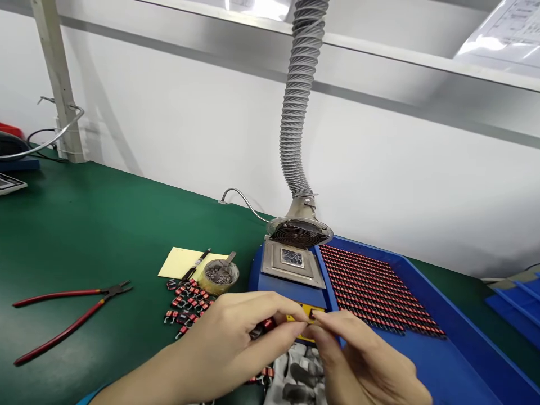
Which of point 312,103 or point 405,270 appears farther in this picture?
point 405,270

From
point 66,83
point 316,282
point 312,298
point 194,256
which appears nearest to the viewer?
point 312,298

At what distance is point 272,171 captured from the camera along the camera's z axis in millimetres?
802

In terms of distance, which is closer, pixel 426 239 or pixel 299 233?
pixel 299 233

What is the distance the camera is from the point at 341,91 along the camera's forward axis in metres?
0.56

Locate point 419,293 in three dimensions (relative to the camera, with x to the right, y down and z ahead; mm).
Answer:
(452, 369, 612)

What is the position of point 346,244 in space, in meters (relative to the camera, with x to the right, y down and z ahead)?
(0.290, 0.215, 0.735)

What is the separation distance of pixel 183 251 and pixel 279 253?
259 mm

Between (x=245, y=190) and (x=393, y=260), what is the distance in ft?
2.27

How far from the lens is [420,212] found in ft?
2.56

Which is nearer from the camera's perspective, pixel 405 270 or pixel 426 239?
pixel 405 270

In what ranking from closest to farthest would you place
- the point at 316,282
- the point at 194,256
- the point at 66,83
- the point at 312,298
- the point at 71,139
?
the point at 312,298 < the point at 316,282 < the point at 194,256 < the point at 66,83 < the point at 71,139

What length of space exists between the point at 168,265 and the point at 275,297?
14.66 inches

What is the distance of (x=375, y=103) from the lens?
57.1cm

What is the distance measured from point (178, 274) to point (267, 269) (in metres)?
0.20

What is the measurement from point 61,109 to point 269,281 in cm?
107.3

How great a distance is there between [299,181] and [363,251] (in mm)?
452

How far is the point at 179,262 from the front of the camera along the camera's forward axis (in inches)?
16.29

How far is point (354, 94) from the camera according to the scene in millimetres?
563

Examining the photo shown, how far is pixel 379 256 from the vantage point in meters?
0.75

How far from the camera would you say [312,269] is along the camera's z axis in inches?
16.95

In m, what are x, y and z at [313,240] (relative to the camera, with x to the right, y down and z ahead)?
(0.114, 0.136, 0.496)

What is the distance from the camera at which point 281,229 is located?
481 millimetres
